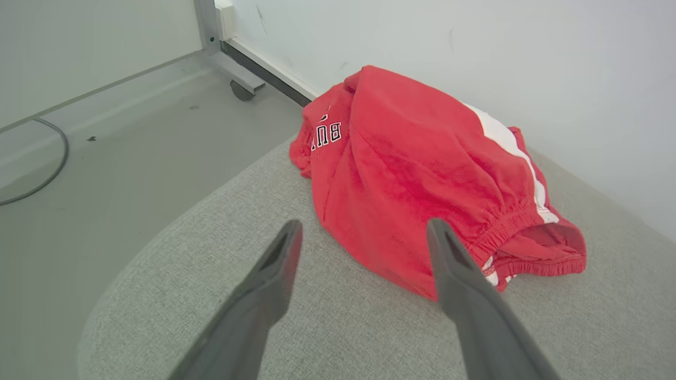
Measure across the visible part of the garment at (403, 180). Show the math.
Physical span ≈ 30.8 cm
Edge pixels: (300, 131), (584, 267)
Span in the image = √((584 − 300)² + (267 − 131)²) = 315 px
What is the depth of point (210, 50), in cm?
87.1
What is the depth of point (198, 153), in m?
0.731
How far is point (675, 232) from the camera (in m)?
0.535
